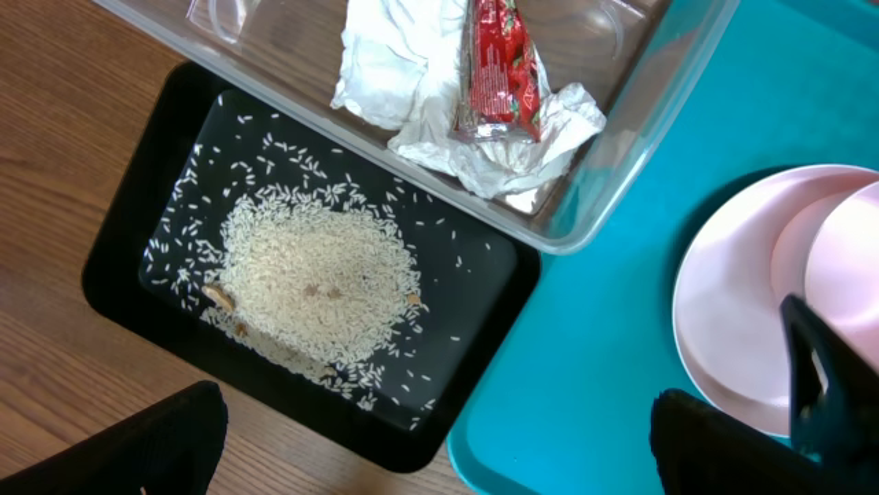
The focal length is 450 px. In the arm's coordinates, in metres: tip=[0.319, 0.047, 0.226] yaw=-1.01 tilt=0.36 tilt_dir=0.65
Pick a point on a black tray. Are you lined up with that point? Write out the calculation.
Black tray: at (401, 448)
Going straight down, the gripper lands at: (449, 265)
Error right in the picture ≈ -0.034 m
Error up in the picture ≈ -0.135 m
Picture right, in the arm's axes = (cos(yaw), sin(yaw)) = (cos(-1.01), sin(-1.01)) = (0.532, -0.847)
Picture up, in the arm's axes = (-sin(yaw), cos(yaw)) = (0.847, 0.532)
Move = error right * picture right + error up * picture up = -0.034 * (0.532, -0.847) + (-0.135) * (0.847, 0.532) = (-0.132, -0.043) m
Target = tip + move = (0.319, 0.047) + (-0.132, -0.043) = (0.187, 0.004) m
Length of the move = sqrt((-0.132)^2 + (-0.043)^2) = 0.139 m
Lined up (within 0.02 m)? 0.139 >= 0.02, so no
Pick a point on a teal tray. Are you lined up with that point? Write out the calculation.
Teal tray: at (547, 437)
Going straight down, the gripper lands at: (449, 265)
Error right in the picture ≈ 0.075 m
Error up in the picture ≈ -0.131 m
Picture right, in the arm's axes = (cos(yaw), sin(yaw)) = (cos(-1.01), sin(-1.01)) = (0.532, -0.847)
Picture up, in the arm's axes = (-sin(yaw), cos(yaw)) = (0.847, 0.532)
Move = error right * picture right + error up * picture up = 0.075 * (0.532, -0.847) + (-0.131) * (0.847, 0.532) = (-0.071, -0.133) m
Target = tip + move = (0.319, 0.047) + (-0.071, -0.133) = (0.248, -0.086) m
Length of the move = sqrt((-0.071)^2 + (-0.133)^2) = 0.151 m
Lined up (within 0.02 m)? 0.151 >= 0.02, so no
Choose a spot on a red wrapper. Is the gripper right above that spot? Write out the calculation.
Red wrapper: at (499, 110)
Going straight down, the gripper lands at: (449, 265)
Error right in the picture ≈ 0.028 m
Error up in the picture ≈ 0.099 m
Picture right, in the arm's axes = (cos(yaw), sin(yaw)) = (cos(-1.01), sin(-1.01)) = (0.532, -0.847)
Picture up, in the arm's axes = (-sin(yaw), cos(yaw)) = (0.847, 0.532)
Move = error right * picture right + error up * picture up = 0.028 * (0.532, -0.847) + 0.099 * (0.847, 0.532) = (0.099, 0.029) m
Target = tip + move = (0.319, 0.047) + (0.099, 0.029) = (0.418, 0.076) m
Length of the move = sqrt(0.099^2 + 0.029^2) = 0.103 m
Lined up (within 0.02 m)? 0.103 >= 0.02, so no
